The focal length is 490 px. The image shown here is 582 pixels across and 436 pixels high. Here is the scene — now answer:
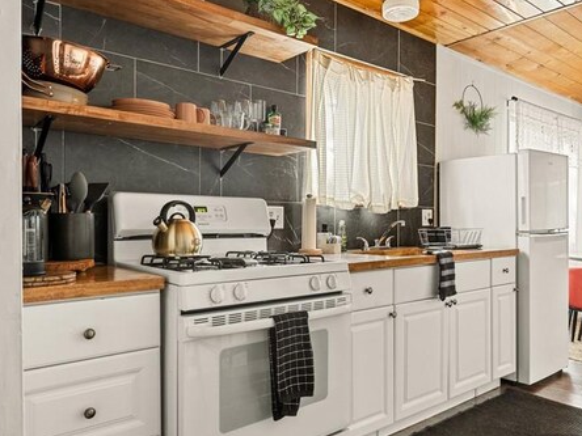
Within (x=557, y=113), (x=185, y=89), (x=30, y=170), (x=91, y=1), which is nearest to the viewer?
(x=30, y=170)

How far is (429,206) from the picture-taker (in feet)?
12.3

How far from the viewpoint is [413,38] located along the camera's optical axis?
364 centimetres

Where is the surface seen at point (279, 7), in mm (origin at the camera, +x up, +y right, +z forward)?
(1002, -52, 2340)

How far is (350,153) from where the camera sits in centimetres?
316

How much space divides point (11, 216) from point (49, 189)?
5.00 feet

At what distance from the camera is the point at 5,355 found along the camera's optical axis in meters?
0.43

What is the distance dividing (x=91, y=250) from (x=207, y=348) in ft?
1.96

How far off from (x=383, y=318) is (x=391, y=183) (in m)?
1.26

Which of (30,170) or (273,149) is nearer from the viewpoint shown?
(30,170)

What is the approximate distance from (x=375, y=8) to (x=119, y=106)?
1942 millimetres

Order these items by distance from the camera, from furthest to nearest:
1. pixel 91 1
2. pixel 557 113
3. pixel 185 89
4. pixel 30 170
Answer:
pixel 557 113
pixel 185 89
pixel 91 1
pixel 30 170

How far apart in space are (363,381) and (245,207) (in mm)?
1021

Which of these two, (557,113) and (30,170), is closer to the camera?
(30,170)

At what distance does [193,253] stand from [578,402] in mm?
2556

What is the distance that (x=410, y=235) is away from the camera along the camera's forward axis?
3605 millimetres

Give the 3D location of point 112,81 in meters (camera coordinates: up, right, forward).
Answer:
(0.61, -0.80, 2.24)

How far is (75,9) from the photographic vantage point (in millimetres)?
2132

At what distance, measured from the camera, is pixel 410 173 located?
3.55 meters

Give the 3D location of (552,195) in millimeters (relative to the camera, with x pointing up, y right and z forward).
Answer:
(159, 1857, 3449)

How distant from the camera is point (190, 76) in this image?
8.08 ft

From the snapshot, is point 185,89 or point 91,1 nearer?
point 91,1

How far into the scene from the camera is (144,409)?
1623 millimetres
